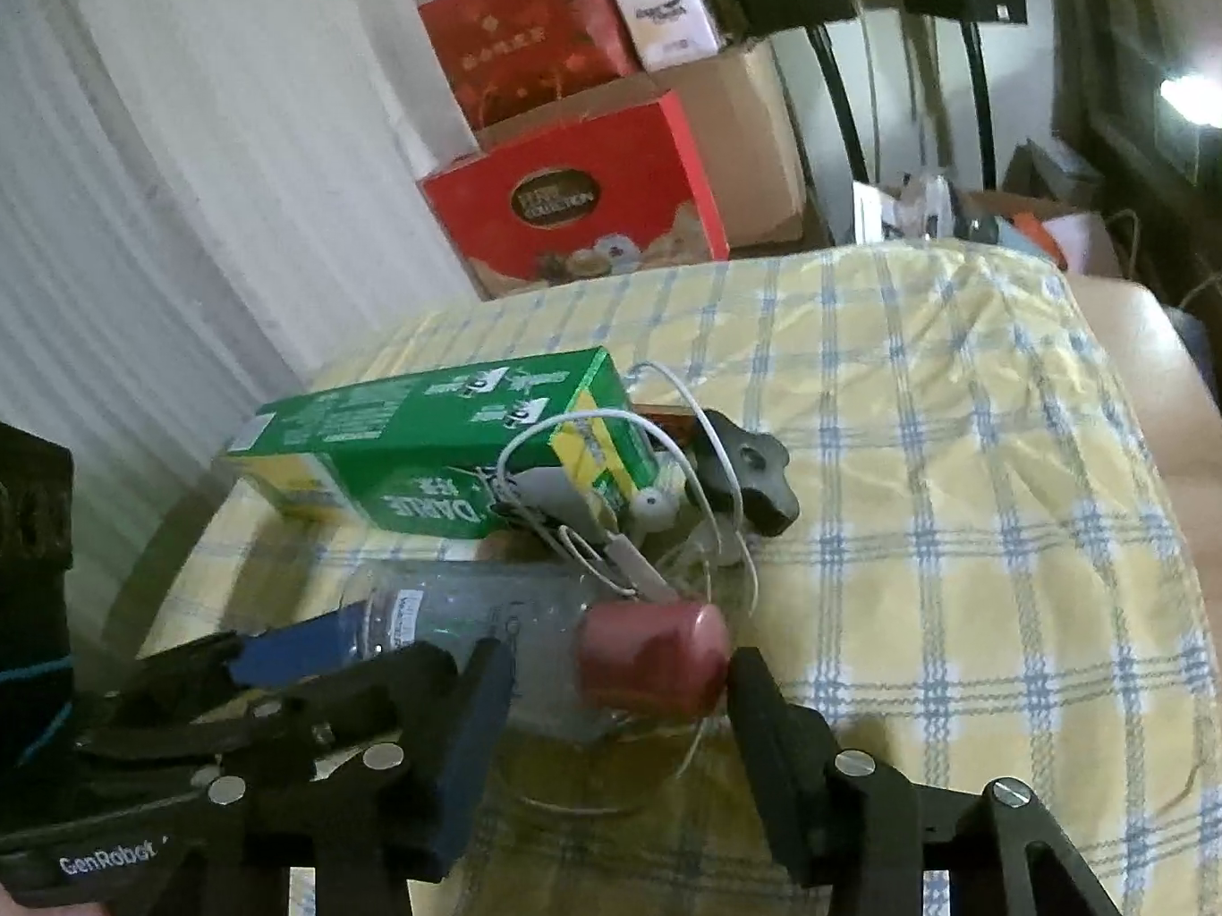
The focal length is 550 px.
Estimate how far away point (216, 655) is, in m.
0.145
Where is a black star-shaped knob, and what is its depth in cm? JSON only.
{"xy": [757, 470], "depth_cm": 16.3}
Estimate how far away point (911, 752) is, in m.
0.111
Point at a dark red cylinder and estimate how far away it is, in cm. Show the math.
Location: (655, 660)
Endpoints: (576, 654), (730, 661)
Span in the image = √((730 - 576)² + (661 - 654)²) = 154 px
Physical span ≈ 3.4 cm
Distance from the camera = focal length · physical span / span in the image = 550 · 3.4 / 154 = 12.1 cm
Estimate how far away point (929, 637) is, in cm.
12.7
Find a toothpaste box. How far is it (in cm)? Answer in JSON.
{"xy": [416, 444], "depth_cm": 16.7}
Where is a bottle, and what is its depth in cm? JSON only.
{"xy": [453, 605], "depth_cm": 14.5}
